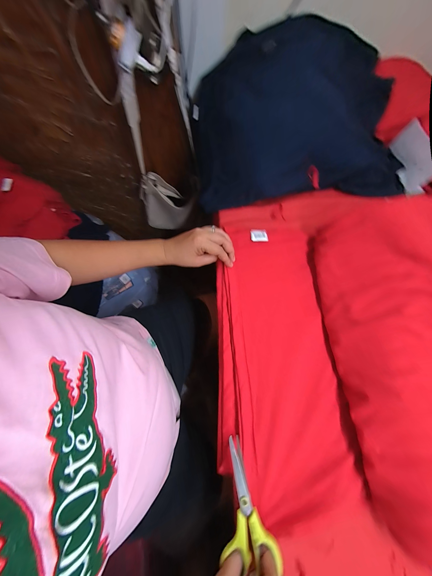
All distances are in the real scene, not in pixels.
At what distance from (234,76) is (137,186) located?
475mm

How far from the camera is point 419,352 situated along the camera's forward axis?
27.7cm

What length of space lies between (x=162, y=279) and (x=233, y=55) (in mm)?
798

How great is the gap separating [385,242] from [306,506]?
1.427ft

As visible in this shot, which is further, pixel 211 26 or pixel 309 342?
pixel 211 26

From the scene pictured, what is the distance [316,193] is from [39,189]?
0.75m

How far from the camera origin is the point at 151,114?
0.54 meters

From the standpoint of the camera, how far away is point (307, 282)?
406mm

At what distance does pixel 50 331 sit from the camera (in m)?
0.21

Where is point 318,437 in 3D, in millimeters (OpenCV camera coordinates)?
(168, 246, 318)

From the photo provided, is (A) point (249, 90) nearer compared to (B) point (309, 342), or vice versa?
(B) point (309, 342)

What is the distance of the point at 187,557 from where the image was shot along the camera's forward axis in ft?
2.12

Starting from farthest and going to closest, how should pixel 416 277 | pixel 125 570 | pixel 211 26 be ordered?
pixel 125 570 → pixel 211 26 → pixel 416 277

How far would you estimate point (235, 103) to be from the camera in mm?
452

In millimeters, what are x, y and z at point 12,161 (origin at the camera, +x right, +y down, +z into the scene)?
(-618, -384, 589)

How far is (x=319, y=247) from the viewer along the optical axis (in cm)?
38.7

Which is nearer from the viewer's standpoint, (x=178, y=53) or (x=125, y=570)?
(x=178, y=53)

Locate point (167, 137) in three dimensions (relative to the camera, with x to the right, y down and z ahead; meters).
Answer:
(-0.155, -0.481, 0.621)

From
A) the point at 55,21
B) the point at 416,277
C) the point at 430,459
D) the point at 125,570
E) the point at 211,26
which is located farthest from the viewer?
the point at 125,570

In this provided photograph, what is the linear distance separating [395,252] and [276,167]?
0.29 meters

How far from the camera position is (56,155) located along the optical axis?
1.983 ft

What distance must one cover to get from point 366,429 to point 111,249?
1.706 ft

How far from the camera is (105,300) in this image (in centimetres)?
78.4
